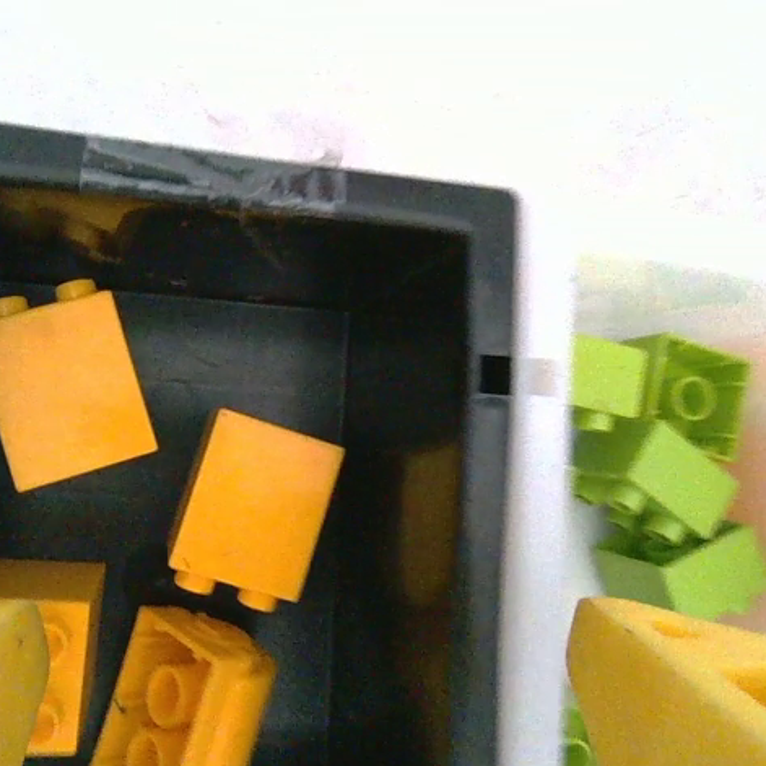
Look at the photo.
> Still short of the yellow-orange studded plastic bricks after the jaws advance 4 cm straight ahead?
yes
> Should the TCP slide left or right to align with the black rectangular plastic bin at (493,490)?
right
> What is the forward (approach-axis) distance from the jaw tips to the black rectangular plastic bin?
approximately 2.6 cm
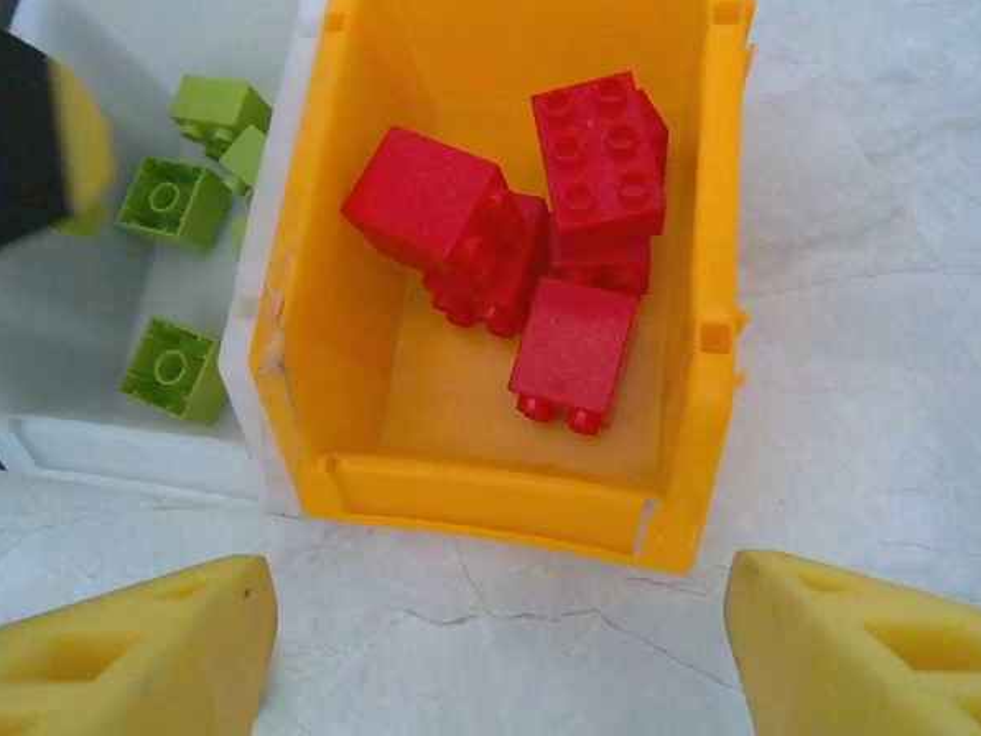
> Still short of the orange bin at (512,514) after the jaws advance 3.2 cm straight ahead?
yes
